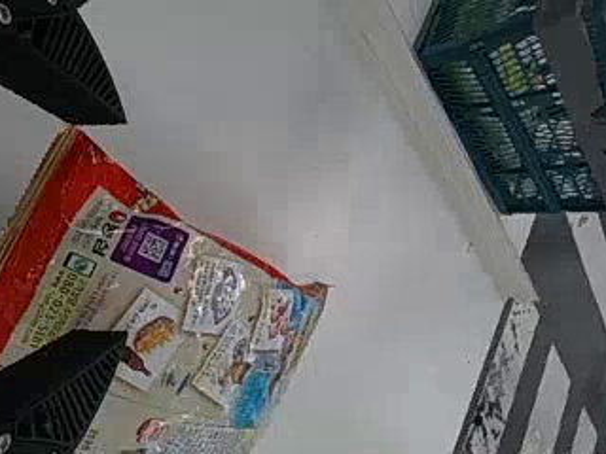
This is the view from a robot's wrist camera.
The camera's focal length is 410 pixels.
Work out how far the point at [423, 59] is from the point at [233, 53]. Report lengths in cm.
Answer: 22.6 cm
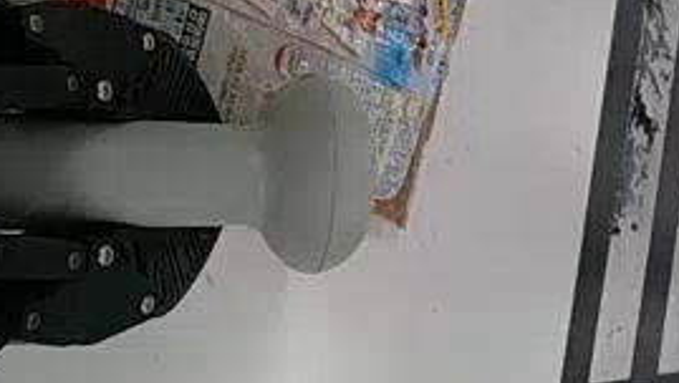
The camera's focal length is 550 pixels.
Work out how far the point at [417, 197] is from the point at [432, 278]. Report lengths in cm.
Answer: 6.2 cm
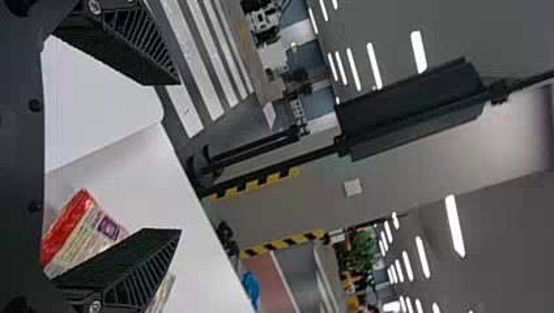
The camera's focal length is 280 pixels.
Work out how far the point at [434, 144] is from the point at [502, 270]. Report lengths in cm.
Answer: 333.4 cm
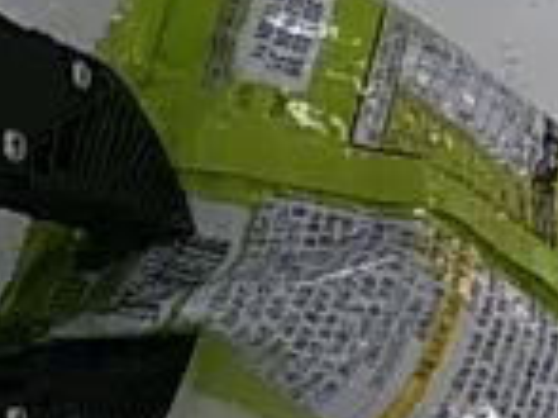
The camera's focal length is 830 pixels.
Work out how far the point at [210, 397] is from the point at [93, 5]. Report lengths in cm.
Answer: 12.0 cm
